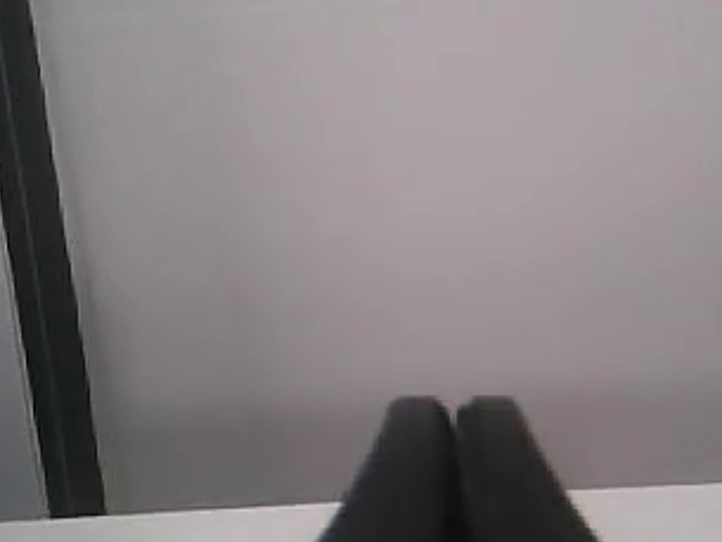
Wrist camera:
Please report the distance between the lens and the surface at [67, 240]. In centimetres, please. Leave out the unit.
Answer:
120.0
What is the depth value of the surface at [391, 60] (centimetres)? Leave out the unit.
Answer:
109.7
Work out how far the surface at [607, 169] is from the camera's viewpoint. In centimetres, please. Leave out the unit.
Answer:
108.9
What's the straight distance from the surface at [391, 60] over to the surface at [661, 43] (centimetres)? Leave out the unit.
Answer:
25.4
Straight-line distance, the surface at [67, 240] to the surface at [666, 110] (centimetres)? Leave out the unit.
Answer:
60.7
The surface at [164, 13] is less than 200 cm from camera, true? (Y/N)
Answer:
Y
